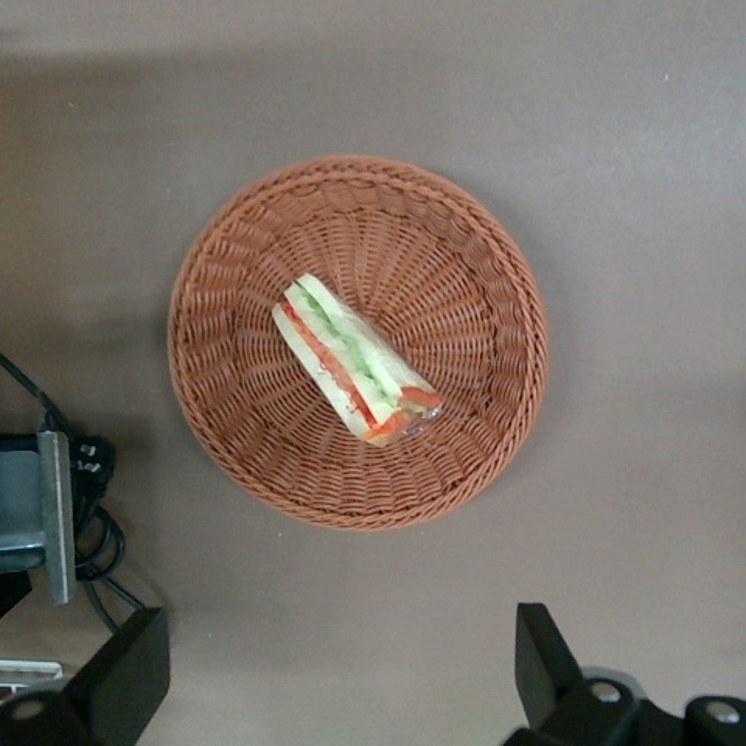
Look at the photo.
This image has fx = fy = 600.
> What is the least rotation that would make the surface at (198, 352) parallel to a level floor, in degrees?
66
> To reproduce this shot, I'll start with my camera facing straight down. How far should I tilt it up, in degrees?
15
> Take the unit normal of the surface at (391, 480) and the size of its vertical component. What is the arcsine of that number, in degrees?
37
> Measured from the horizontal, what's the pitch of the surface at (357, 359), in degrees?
43
